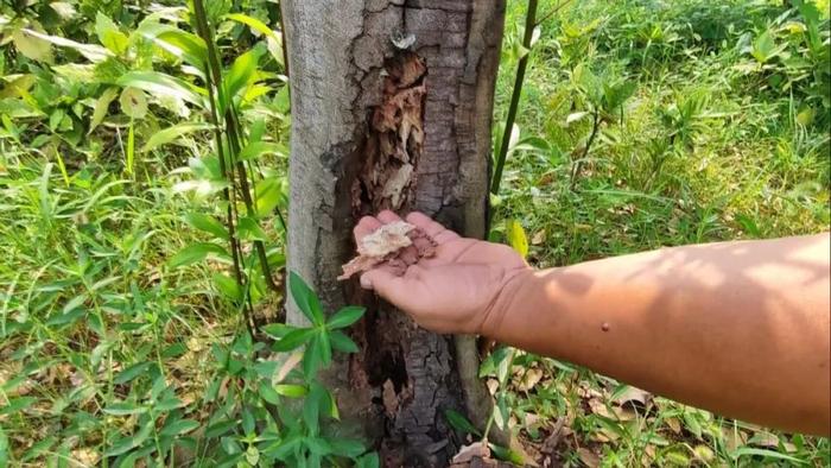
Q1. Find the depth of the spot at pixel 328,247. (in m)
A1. 1.18 meters

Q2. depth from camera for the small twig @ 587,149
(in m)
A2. 1.66 meters

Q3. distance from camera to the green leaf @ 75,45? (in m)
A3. 1.62 meters

